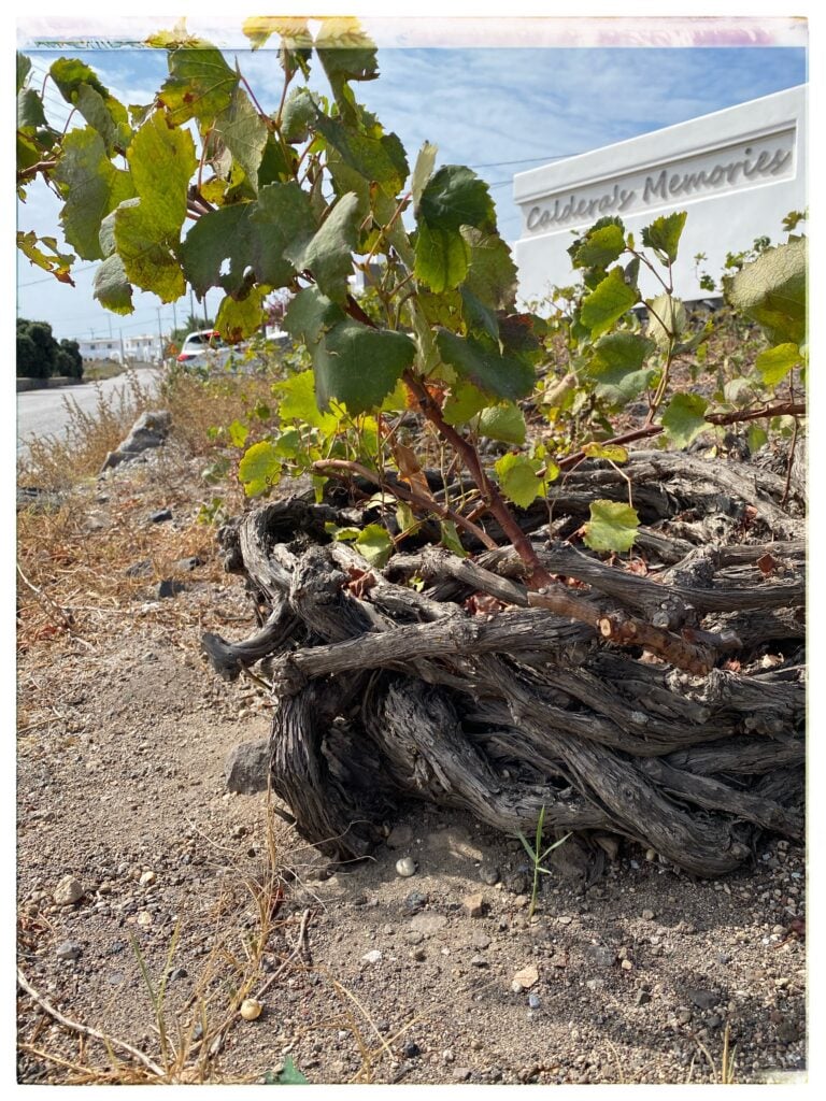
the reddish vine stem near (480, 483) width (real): 0.011 metres
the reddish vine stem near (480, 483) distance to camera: 0.985 metres
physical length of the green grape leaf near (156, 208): 0.118 metres
